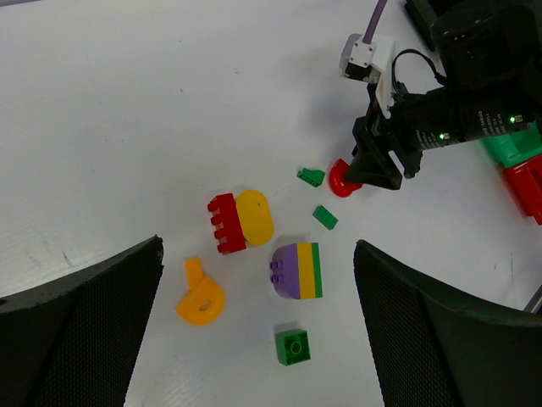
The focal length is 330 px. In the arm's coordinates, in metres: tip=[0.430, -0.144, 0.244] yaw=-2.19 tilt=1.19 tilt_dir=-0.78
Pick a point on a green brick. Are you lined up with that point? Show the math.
Green brick: at (292, 342)
Where the gripper would land if it went straight down: (184, 276)
Offset right in the image: about 0.120 m
Offset up in the image: about -0.069 m
Image right, in the arm's axes = (cos(yaw), sin(yaw)) = (cos(-2.19), sin(-2.19)) = (-0.580, -0.814)
Image up, in the arm's axes = (-sin(yaw), cos(yaw)) = (0.814, -0.580)
Move = offset right * image right + offset up * image up = 0.120 * (-0.580, -0.814) + (-0.069) * (0.814, -0.580) = (-0.126, -0.058) m
Goal = tip + move = (0.430, -0.144) + (-0.126, -0.058) = (0.304, -0.202) m
Distance to move = sqrt((-0.126)^2 + (-0.058)^2) = 0.139 m
Lined up (within 0.02 m)? 0.139 >= 0.02, so no
